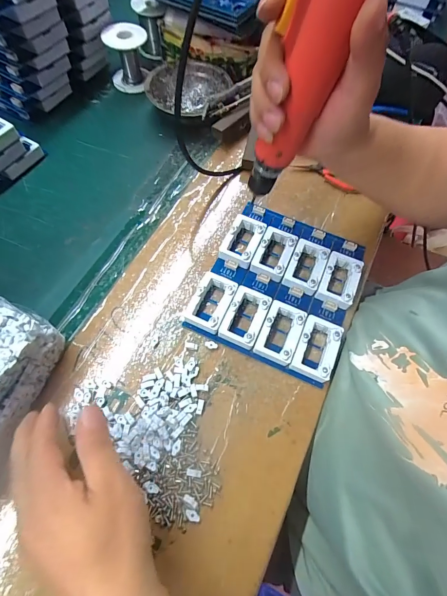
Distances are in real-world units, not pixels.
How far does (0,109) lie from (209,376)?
50.5cm

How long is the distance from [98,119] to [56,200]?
0.527 feet

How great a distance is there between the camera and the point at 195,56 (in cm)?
46.8

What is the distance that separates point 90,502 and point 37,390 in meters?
0.14

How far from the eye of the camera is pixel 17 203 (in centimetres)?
39.6

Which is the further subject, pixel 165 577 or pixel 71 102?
pixel 71 102

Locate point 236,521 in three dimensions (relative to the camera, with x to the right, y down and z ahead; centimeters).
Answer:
(1.2, 19.6, 26.7)

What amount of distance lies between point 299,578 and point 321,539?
0.178 ft

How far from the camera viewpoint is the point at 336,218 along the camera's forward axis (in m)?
0.41

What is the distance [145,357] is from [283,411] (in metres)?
0.15

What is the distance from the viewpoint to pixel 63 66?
44.5 centimetres

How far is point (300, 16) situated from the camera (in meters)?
0.19

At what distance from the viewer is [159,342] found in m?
0.33

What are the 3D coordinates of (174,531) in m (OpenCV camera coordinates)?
(-0.042, 0.201, 0.260)

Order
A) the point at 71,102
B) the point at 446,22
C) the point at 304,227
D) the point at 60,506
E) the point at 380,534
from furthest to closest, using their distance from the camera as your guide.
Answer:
the point at 446,22 > the point at 71,102 > the point at 304,227 > the point at 380,534 > the point at 60,506

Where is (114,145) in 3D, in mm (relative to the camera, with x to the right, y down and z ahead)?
(-162, -227, 451)

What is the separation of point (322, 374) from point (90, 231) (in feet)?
1.07

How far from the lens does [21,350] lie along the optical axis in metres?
0.25

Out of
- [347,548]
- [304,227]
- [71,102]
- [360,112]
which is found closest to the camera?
[360,112]

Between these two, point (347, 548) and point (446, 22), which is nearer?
point (347, 548)

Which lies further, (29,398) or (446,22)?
(446,22)

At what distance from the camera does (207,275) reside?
0.34 meters

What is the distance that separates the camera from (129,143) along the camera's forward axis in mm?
454
